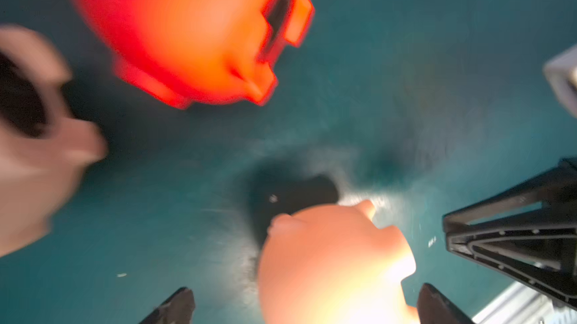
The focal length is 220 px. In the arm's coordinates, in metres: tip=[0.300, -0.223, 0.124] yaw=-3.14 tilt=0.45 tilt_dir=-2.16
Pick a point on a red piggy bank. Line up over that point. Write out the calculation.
Red piggy bank: pixel (197, 14)
Where the gripper would land: (277, 213)
Offset right in the picture ≈ -0.040 m
Offset up in the picture ≈ 0.102 m
Picture right, in the arm's axes = (cos(yaw), sin(yaw)) = (cos(-3.14), sin(-3.14)) = (-1.000, -0.002)
Picture up, in the arm's axes = (-sin(yaw), cos(yaw)) = (0.002, -1.000)
Move = offset right × picture right + offset up × picture up = -0.040 × (-1.000, -0.002) + 0.102 × (0.002, -1.000) = (0.040, -0.102) m
Goal = tip + move = (0.300, -0.223) + (0.040, -0.102) = (0.340, -0.325) m
Length of the move = √(0.040² + (-0.102)²) = 0.110 m
Lined up before moving (within 0.02 m)? 0.110 ≥ 0.02, so no
